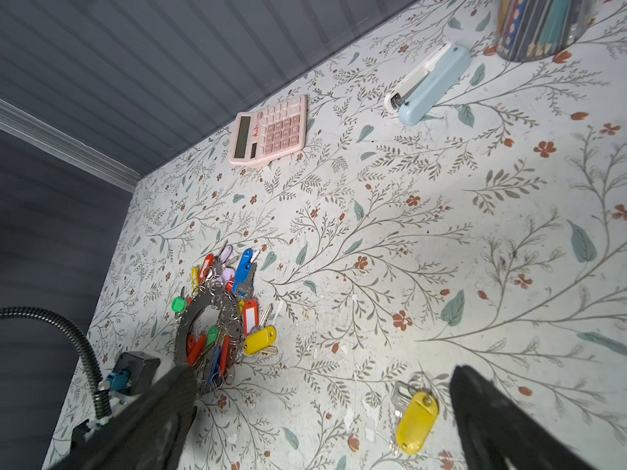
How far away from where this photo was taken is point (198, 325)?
17.12 inches

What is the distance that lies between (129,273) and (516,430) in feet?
2.424

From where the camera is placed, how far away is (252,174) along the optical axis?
1.632 ft

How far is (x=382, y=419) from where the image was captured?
0.245 meters

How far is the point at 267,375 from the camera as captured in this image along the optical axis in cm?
33.1

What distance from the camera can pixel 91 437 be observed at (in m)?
0.067

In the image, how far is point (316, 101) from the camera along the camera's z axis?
0.468 metres

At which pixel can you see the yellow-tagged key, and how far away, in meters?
(415, 421), 0.225 meters

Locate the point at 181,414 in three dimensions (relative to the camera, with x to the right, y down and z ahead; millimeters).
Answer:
(-41, 52, 85)

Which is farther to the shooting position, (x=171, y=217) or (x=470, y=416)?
(x=171, y=217)

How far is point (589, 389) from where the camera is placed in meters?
0.179

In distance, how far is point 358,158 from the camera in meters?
0.369

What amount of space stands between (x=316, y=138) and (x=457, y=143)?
0.717 ft

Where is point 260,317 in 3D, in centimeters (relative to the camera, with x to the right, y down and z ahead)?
(-7.2, 10.6, 36.8)

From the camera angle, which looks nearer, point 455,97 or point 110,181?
point 455,97

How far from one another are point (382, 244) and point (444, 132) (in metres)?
0.148

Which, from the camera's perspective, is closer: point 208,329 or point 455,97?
point 455,97

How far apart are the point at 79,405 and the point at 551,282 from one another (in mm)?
790
